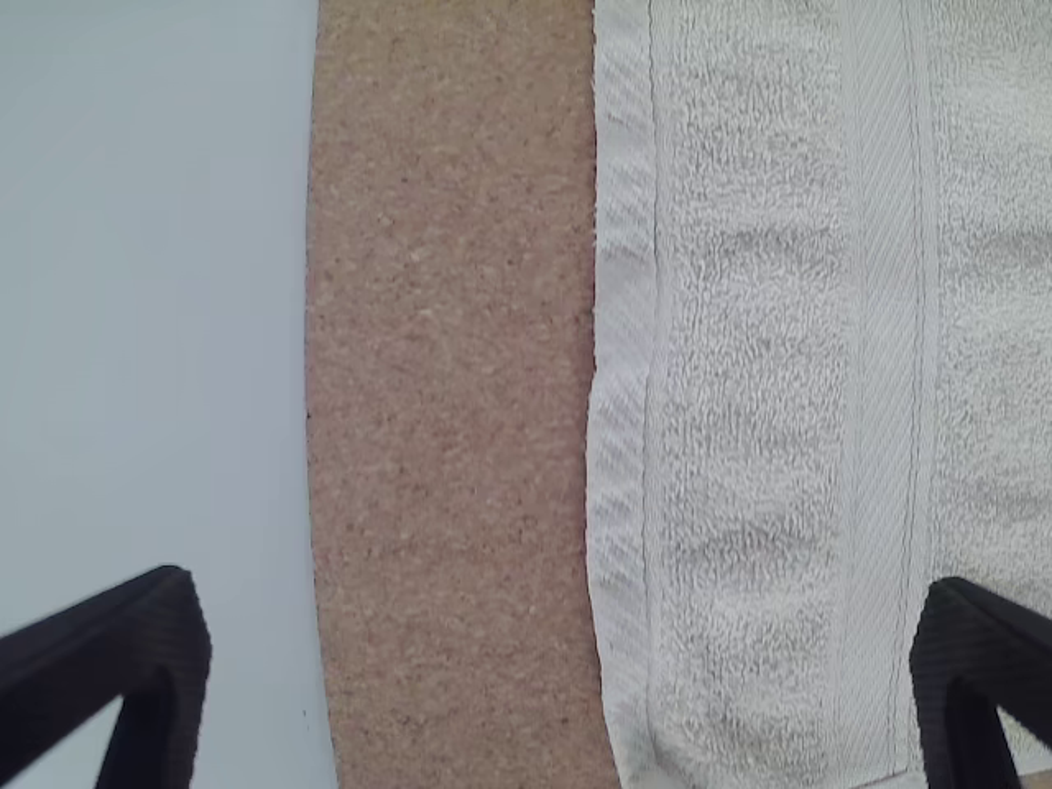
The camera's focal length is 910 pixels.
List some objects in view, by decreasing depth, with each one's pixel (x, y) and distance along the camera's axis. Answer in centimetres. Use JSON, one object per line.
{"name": "white towel", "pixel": [822, 392], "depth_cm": 21.3}
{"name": "brown cork board", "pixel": [451, 347], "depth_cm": 20.8}

